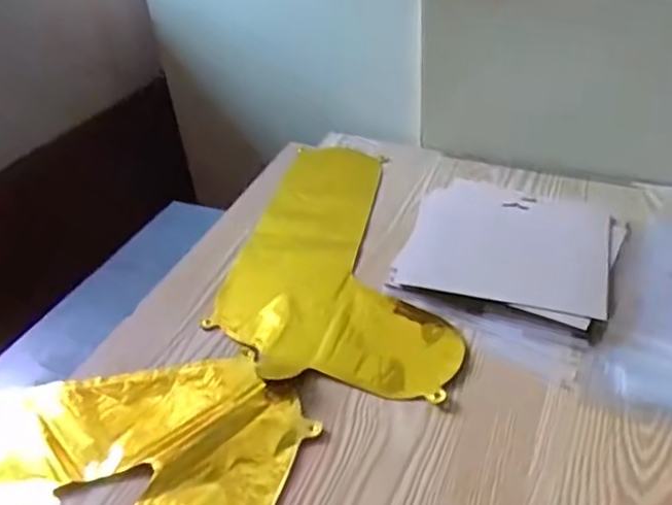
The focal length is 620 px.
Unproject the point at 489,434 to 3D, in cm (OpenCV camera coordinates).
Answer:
(12.0, 14.2, 49.0)

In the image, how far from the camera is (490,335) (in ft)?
1.869

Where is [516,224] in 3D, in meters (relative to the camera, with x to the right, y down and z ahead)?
(0.194, -0.031, 0.673)

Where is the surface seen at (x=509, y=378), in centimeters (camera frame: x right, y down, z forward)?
(14.7, 10.7, 52.9)

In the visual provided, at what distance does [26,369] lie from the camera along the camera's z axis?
629mm

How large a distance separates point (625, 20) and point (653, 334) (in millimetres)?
348

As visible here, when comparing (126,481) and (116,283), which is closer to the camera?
(126,481)

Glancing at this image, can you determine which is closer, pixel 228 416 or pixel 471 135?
pixel 228 416

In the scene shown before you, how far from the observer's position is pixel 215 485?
0.467 meters

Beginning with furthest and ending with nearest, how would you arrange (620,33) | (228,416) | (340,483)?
(620,33) > (228,416) > (340,483)

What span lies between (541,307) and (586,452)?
155mm

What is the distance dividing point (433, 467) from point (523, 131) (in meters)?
0.462

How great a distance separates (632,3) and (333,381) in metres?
0.512

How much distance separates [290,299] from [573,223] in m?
0.310

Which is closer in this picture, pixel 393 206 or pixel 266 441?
pixel 266 441

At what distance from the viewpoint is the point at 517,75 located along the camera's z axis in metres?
0.745

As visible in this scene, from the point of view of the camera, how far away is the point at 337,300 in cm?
63.3

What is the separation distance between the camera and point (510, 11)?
28.03 inches

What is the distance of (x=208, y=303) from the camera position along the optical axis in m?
0.642

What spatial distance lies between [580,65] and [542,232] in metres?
0.212

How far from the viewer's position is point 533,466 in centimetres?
46.8

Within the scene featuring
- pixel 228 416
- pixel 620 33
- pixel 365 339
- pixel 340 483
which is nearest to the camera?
pixel 340 483

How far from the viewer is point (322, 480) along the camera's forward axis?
47.0cm
